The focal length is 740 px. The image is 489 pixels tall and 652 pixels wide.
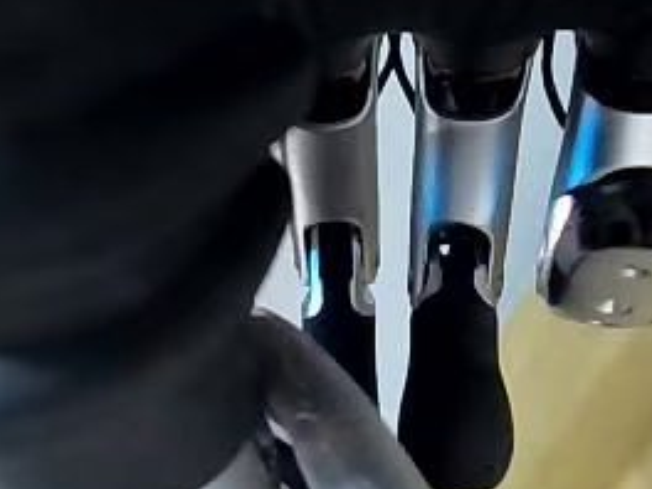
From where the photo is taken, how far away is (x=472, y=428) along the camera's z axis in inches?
5.08

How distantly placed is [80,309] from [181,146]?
15 millimetres

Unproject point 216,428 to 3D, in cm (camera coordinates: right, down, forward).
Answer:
(-1.1, 1.9, 7.4)

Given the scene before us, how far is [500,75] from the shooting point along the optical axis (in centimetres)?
11.5

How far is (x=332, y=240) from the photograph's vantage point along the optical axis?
141mm

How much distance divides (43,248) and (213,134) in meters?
0.015

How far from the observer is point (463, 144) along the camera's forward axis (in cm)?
12.7

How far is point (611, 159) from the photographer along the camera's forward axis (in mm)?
117

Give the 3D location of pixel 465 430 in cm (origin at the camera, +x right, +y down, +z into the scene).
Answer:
(2.5, 3.3, 12.9)

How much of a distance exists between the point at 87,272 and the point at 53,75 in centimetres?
1.5

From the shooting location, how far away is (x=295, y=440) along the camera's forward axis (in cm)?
9.0

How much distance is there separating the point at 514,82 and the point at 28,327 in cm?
8.7

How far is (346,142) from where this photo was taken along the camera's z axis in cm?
13.5

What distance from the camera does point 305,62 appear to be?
62 mm

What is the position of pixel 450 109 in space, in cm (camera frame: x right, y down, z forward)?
(2.1, -2.2, 12.3)

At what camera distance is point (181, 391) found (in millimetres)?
68
